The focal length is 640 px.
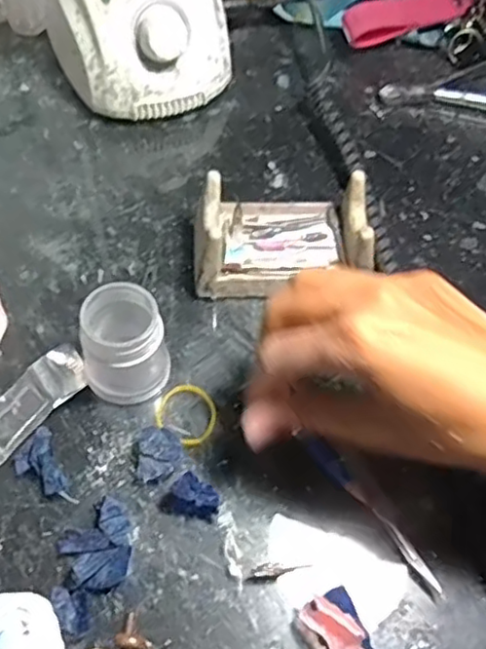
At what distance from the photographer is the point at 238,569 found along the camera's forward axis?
0.942ft

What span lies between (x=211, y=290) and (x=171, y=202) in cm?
7.9

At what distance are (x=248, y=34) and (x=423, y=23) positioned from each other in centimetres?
12.8

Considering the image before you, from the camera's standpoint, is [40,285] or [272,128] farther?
[272,128]

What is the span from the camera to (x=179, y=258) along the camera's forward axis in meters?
0.386

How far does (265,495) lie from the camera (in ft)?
1.016

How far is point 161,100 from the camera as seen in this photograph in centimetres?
42.6

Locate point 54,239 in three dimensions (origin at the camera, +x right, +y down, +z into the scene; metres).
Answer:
(-0.114, -0.051, 0.387)

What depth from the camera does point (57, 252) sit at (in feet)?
1.257

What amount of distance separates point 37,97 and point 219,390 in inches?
10.17

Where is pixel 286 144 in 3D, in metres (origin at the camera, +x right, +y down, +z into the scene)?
(0.029, -0.119, 0.444)

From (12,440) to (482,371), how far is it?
0.218 metres

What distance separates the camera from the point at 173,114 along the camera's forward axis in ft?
1.465

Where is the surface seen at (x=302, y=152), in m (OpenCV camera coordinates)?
(0.039, -0.113, 0.442)

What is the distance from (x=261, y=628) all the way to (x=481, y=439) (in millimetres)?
127

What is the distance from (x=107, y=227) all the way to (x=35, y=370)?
0.359 ft

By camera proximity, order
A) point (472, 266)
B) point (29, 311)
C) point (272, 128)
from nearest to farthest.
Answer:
point (29, 311) < point (472, 266) < point (272, 128)

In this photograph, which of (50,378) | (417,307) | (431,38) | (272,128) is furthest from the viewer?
(431,38)

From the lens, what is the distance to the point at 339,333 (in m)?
0.241

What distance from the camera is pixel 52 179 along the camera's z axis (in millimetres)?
413

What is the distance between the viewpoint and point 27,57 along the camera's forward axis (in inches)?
18.65

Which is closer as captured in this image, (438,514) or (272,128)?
(438,514)

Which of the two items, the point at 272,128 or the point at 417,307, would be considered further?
the point at 272,128
